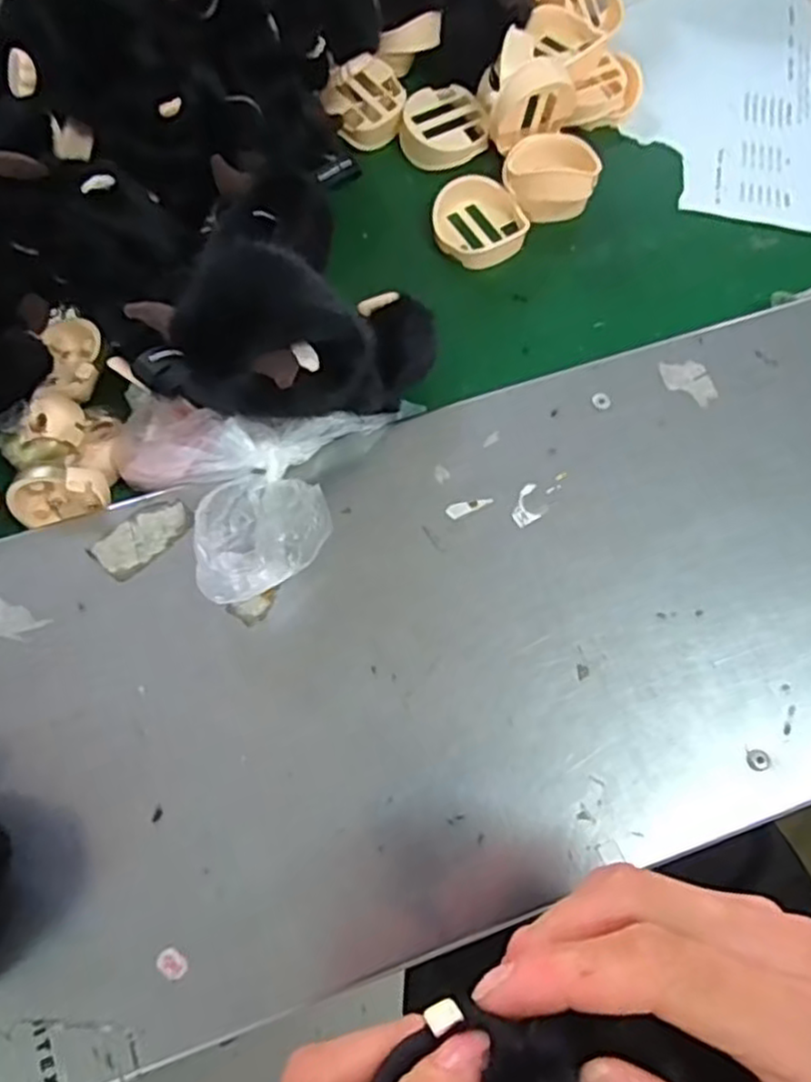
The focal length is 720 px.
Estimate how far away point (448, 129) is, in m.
0.465
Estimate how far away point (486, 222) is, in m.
0.443
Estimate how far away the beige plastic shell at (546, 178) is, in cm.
46.0
